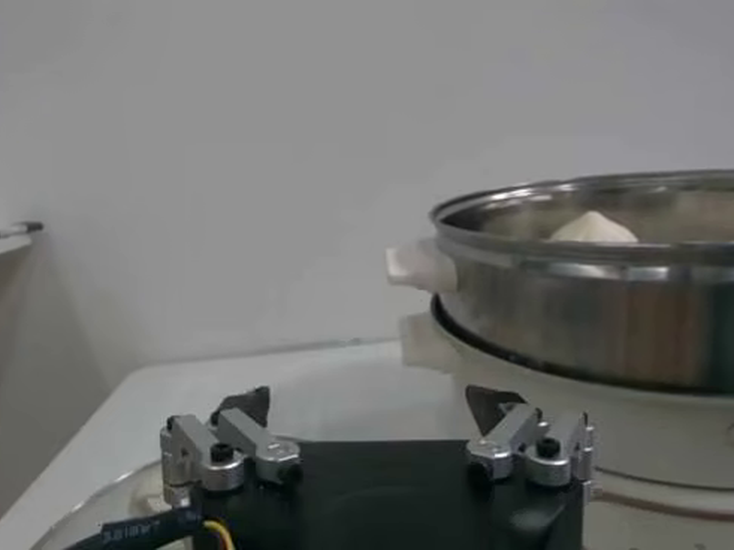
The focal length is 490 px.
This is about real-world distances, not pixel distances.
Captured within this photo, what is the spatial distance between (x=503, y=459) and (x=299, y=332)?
570 millimetres

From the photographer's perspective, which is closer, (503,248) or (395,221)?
(503,248)

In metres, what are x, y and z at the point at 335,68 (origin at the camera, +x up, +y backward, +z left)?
(0.258, -0.614, 0.040)

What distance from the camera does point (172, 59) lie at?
0.602m

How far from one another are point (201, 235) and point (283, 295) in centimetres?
13.9

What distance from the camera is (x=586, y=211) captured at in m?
0.448

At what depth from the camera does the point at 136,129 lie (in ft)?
2.037

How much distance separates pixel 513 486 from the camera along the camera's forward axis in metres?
0.146

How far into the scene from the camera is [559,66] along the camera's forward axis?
0.625 meters

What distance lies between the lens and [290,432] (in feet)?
1.647

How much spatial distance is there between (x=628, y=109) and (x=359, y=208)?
0.367 metres

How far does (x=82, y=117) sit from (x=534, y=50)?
0.578 m

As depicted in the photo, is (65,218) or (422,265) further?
(65,218)

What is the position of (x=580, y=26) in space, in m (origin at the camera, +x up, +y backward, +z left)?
(0.305, -0.613, -0.261)

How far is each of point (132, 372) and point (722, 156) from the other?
872mm

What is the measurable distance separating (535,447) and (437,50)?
56.4 centimetres

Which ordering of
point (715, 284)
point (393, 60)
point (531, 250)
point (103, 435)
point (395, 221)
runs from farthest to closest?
point (395, 221), point (393, 60), point (103, 435), point (531, 250), point (715, 284)

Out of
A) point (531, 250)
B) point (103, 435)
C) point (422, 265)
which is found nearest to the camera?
point (531, 250)

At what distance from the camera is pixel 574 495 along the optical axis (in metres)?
0.144

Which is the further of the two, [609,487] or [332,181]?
[332,181]

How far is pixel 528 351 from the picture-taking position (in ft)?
0.903

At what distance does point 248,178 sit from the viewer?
0.643 meters

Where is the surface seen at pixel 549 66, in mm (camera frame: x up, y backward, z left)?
(260, -624, -227)
